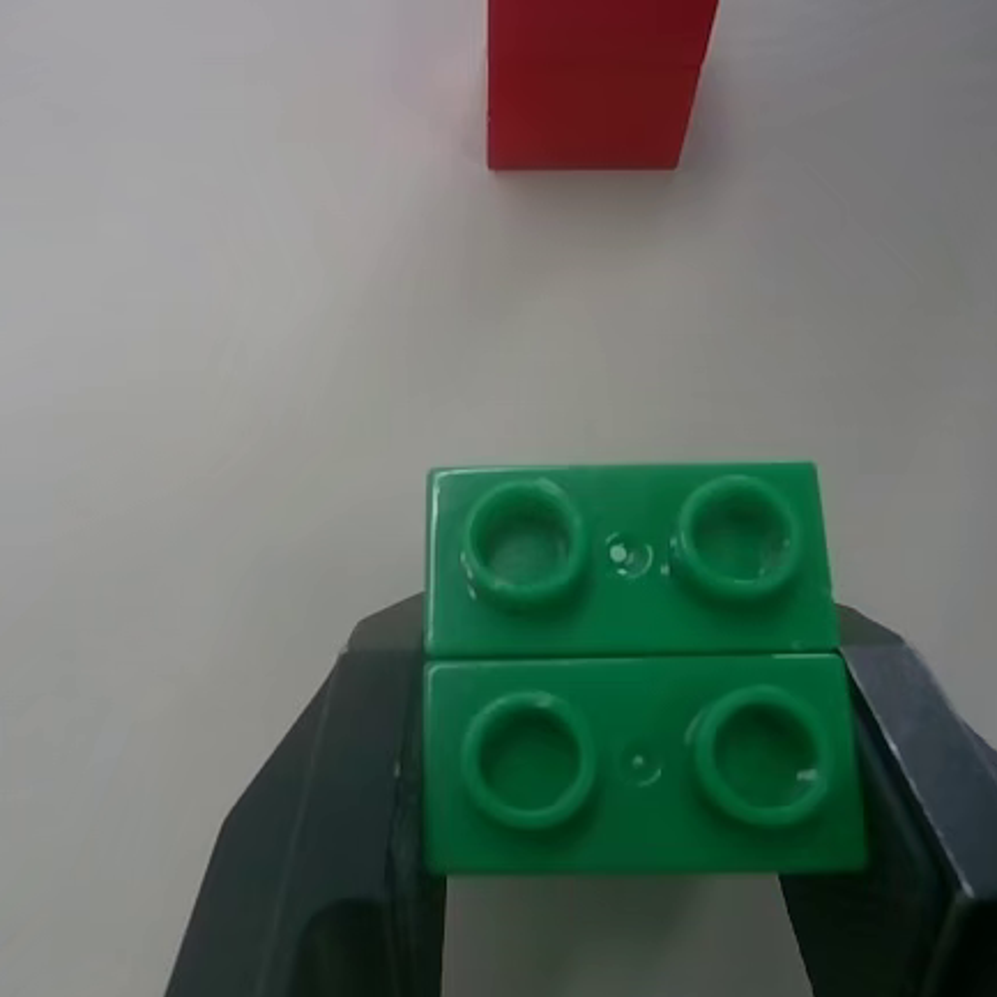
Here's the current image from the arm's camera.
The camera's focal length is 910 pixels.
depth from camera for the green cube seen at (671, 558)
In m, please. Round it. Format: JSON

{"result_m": 0.07}

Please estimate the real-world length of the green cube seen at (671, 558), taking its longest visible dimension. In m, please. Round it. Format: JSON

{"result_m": 0.03}

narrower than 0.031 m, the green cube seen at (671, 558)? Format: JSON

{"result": true}

